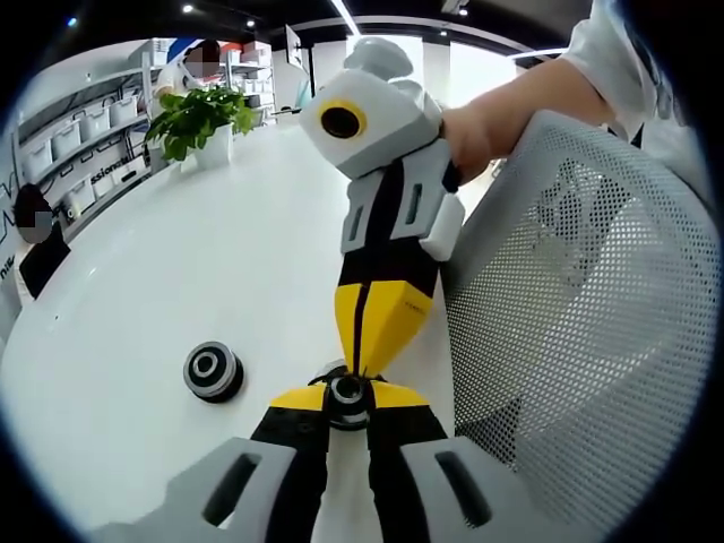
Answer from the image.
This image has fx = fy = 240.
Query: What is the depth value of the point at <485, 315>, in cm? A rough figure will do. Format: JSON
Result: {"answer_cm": 17}
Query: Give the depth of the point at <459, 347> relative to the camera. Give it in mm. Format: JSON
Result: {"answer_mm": 178}
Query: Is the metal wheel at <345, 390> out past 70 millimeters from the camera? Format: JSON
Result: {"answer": true}
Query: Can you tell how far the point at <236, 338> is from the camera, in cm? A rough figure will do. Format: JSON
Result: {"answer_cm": 17}
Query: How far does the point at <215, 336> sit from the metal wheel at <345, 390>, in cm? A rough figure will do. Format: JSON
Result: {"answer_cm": 12}
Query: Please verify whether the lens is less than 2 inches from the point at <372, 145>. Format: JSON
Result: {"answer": false}
